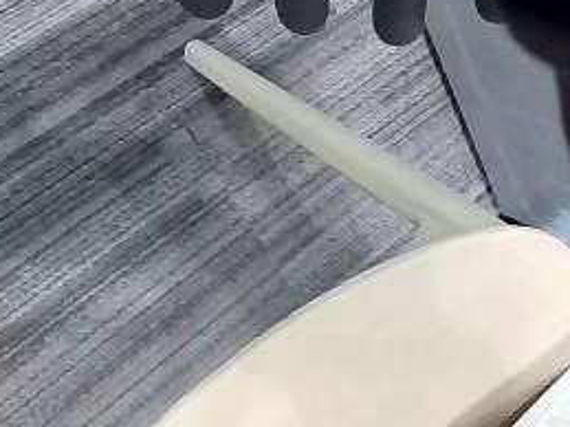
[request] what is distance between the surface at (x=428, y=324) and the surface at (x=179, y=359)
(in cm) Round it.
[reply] Around 51 centimetres.
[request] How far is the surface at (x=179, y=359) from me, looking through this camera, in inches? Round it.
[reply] The depth is 28 inches.
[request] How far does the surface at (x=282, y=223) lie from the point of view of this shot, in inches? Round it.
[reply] Looks like 28 inches.
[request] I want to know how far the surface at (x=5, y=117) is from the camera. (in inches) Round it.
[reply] The depth is 23 inches.
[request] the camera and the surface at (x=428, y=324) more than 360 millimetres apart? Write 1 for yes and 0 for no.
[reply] 0
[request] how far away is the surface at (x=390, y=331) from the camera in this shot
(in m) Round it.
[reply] Roughly 0.24 metres from the viewpoint.
